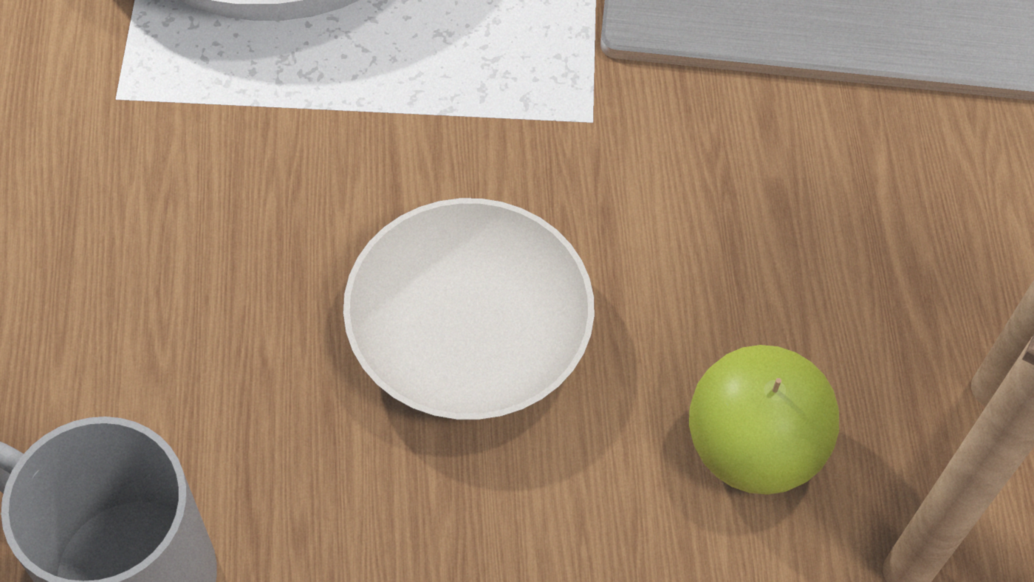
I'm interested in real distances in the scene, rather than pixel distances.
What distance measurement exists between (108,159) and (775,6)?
37.4 cm

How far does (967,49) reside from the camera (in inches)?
35.76

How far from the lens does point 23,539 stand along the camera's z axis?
69.7 centimetres

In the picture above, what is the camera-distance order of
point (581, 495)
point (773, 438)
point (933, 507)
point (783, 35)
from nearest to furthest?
point (933, 507) < point (773, 438) < point (581, 495) < point (783, 35)

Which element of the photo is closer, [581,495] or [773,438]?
[773,438]

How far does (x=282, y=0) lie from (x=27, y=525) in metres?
0.314

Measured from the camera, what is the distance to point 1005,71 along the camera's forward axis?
2.958 feet

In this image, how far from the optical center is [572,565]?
77.3 cm

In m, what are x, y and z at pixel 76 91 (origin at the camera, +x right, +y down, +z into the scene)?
(-0.239, -0.108, 0.894)

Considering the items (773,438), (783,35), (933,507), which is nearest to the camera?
(933,507)

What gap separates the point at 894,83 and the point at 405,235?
28.6cm

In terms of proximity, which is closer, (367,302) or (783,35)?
(367,302)

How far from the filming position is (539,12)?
0.928 meters

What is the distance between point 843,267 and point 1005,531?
6.18 inches

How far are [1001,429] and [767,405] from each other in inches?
5.84

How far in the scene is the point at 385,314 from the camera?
0.824 m

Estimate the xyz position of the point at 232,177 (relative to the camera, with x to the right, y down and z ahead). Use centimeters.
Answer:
(-15.0, -6.0, 87.0)

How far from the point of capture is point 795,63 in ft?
2.956

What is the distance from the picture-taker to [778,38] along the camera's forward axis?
909mm

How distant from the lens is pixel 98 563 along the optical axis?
76.3 centimetres

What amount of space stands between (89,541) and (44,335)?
4.53 inches

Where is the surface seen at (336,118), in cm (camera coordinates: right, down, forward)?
(-9.7, -9.3, 89.0)

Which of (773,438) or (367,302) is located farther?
(367,302)
